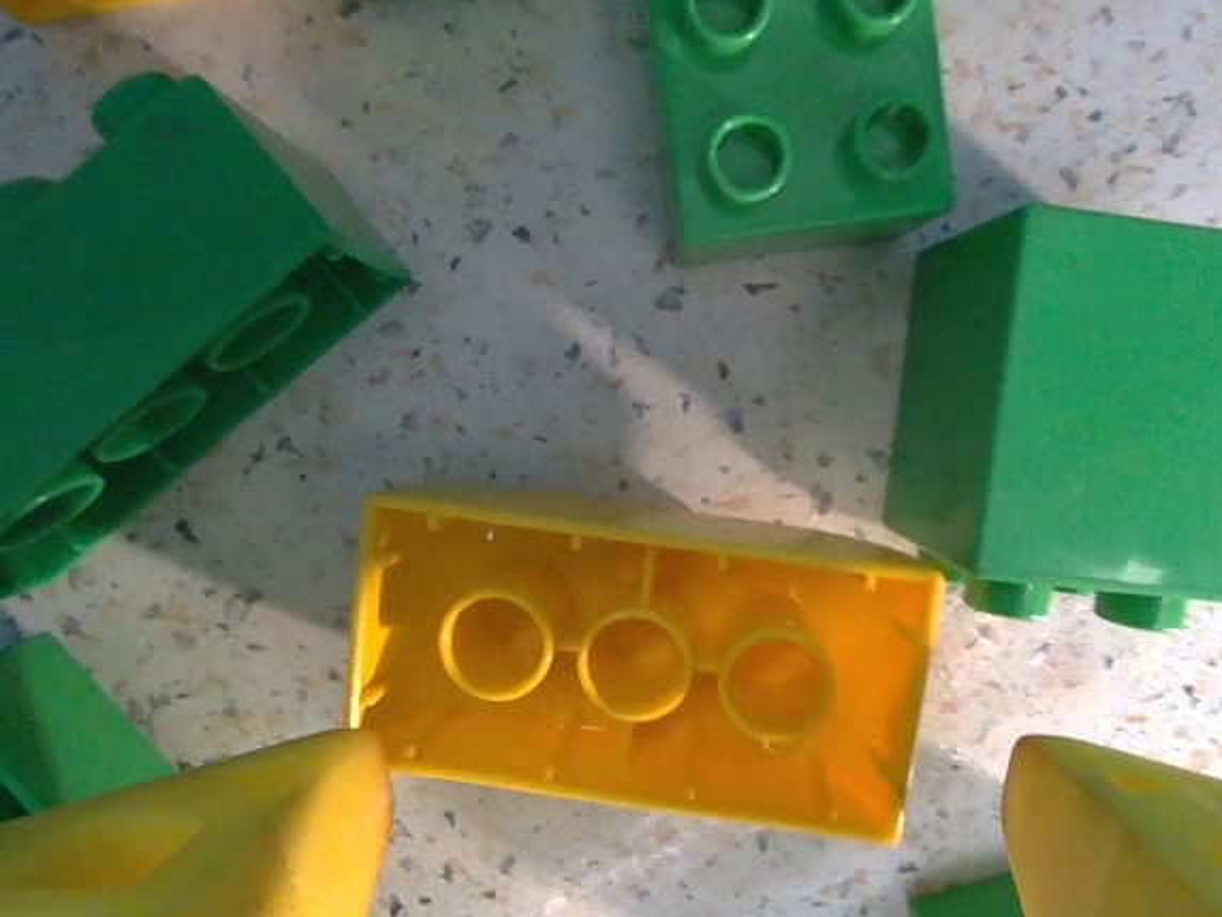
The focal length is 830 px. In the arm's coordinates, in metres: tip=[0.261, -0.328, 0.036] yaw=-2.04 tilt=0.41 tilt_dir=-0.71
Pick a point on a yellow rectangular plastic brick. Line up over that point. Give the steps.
Yellow rectangular plastic brick: pixel (577, 646)
Going straight down, the gripper lands at: (692, 767)
Offset right in the image ≈ -0.014 m
Offset up in the image ≈ 0.016 m
Image right, in the arm's axes = (cos(yaw), sin(yaw)) = (cos(-2.04), sin(-2.04)) = (-0.452, -0.892)
Image up, in the arm's axes = (-sin(yaw), cos(yaw)) = (0.892, -0.452)
Move = offset right × image right + offset up × image up = -0.014 × (-0.452, -0.892) + 0.016 × (0.892, -0.452) = (0.021, 0.005) m
New position = tip + move = (0.261, -0.328) + (0.021, 0.005) = (0.282, -0.323) m
Length of the move = √(0.021² + 0.005²) = 0.022 m
Lined up to begin with (within 0.02 m)? 0.022 ≥ 0.02, so no
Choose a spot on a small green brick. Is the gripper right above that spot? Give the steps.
Small green brick: pixel (178, 276)
Going straight down, the gripper lands at: (692, 767)
Offset right in the image ≈ -0.049 m
Offset up in the image ≈ 0.055 m
Image right, in the arm's axes = (cos(yaw), sin(yaw)) = (cos(-2.04), sin(-2.04)) = (-0.452, -0.892)
Image up, in the arm's axes = (-sin(yaw), cos(yaw)) = (0.892, -0.452)
Move = offset right × image right + offset up × image up = -0.049 × (-0.452, -0.892) + 0.055 × (0.892, -0.452) = (0.071, 0.019) m
New position = tip + move = (0.261, -0.328) + (0.071, 0.019) = (0.332, -0.309) m
Length of the move = √(0.071² + 0.019²) = 0.073 m
Lined up (within 0.02 m)? 0.073 ≥ 0.02, so no
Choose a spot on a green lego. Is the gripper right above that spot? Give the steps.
Green lego: pixel (1099, 372)
Going straight down, the gripper lands at: (692, 767)
Offset right in the image ≈ 0.040 m
Offset up in the image ≈ 0.045 m
Image right, in the arm's axes = (cos(yaw), sin(yaw)) = (cos(-2.04), sin(-2.04)) = (-0.452, -0.892)
Image up, in the arm's axes = (-sin(yaw), cos(yaw)) = (0.892, -0.452)
Move = offset right × image right + offset up × image up = 0.040 × (-0.452, -0.892) + 0.045 × (0.892, -0.452) = (0.022, -0.056) m
New position = tip + move = (0.261, -0.328) + (0.022, -0.056) = (0.283, -0.384) m
Length of the move = √(0.022² + (-0.056)²) = 0.060 m
Lined up (within 0.02 m)? 0.060 ≥ 0.02, so no
